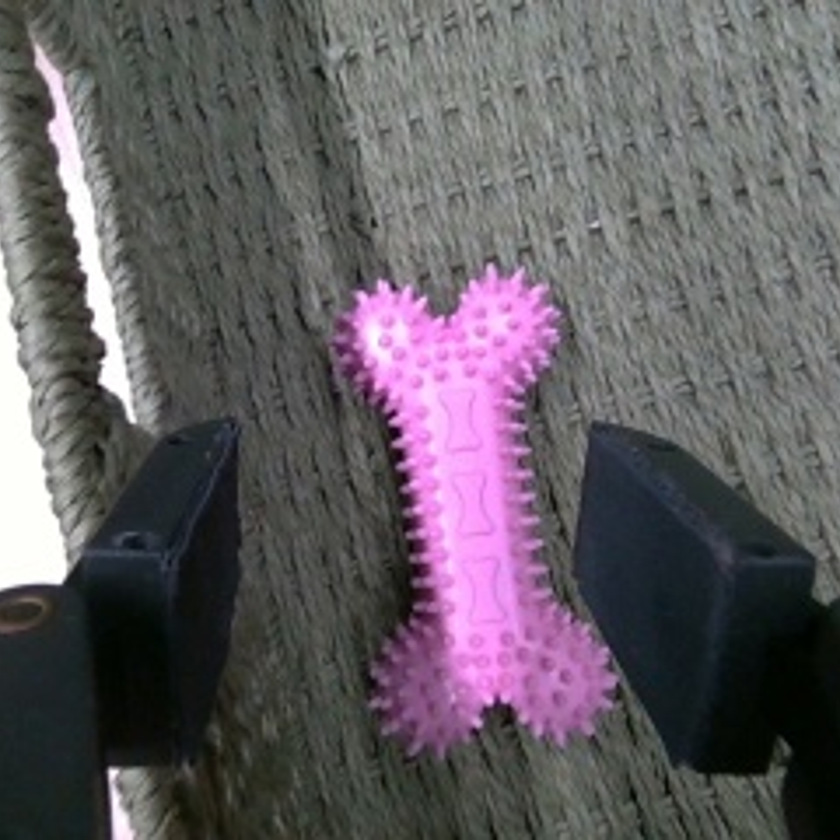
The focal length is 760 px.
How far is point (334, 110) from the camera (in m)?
0.23
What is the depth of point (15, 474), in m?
0.23
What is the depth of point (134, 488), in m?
0.09
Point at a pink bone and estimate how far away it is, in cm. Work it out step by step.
Location: (470, 516)
Edges: (451, 314), (494, 700)
Size in the image = √((494 − 451)² + (700 − 314)²) = 388 px
Real size ≈ 9.4 cm
Distance = focal length × real size / size in the image = 760 × 9.4 / 388 = 18.4 cm
